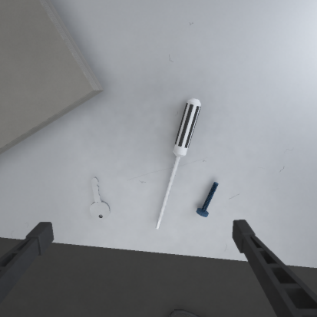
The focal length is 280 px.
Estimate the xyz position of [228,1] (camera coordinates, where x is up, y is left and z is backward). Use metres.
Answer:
(0.124, -0.056, -0.229)

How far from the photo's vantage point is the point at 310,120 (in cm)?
25.0

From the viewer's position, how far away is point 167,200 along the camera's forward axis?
0.26m

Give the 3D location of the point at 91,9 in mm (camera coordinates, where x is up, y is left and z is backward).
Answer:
(120, 55, -232)

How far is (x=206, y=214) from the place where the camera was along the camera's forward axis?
262 mm

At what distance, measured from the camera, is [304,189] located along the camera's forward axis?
26.6cm

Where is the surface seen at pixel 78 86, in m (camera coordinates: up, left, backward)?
(0.053, 0.060, -0.213)

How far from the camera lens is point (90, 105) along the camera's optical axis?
0.820 ft

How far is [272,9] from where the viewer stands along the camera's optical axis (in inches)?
9.06

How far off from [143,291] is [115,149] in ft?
0.54

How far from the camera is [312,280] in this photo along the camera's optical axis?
291 millimetres

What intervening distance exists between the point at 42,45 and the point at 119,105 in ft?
0.24

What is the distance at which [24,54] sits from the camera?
208mm

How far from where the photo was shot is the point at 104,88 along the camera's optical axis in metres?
0.25
